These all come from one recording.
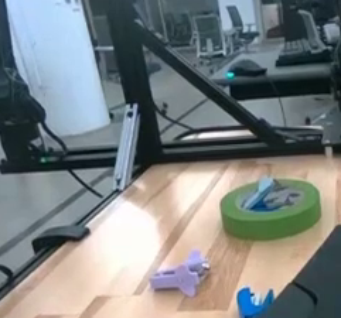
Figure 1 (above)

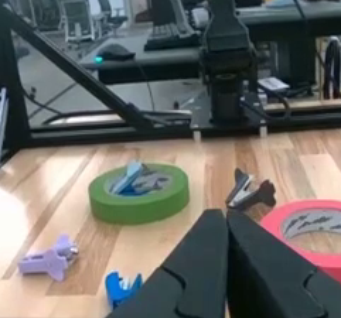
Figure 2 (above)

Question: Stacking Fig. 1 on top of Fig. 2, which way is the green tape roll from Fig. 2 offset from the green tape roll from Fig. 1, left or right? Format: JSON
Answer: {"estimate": "left"}

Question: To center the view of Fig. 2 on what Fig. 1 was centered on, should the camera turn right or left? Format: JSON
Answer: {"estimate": "left"}

